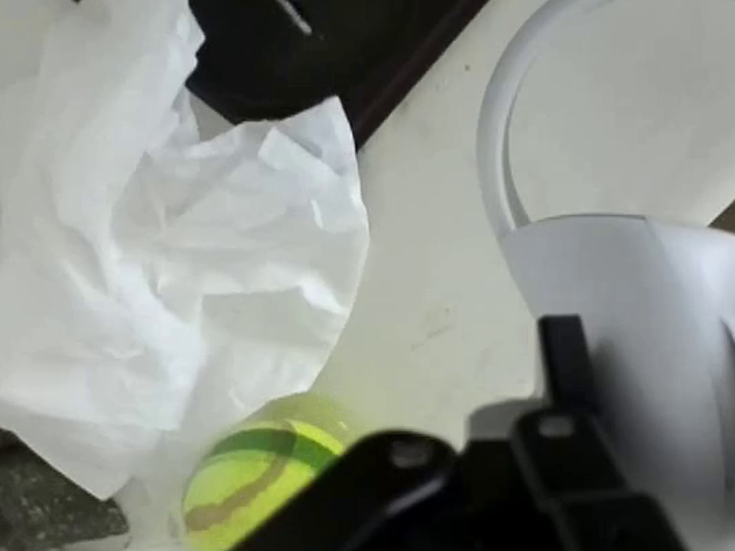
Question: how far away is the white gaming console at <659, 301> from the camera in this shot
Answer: 6.5 in.

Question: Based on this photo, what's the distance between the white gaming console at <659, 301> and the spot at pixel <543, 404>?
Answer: 1.7 in.

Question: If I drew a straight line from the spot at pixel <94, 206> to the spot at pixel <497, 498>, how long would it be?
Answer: 8.4 in.

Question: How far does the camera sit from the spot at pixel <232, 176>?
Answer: 12.0 in.

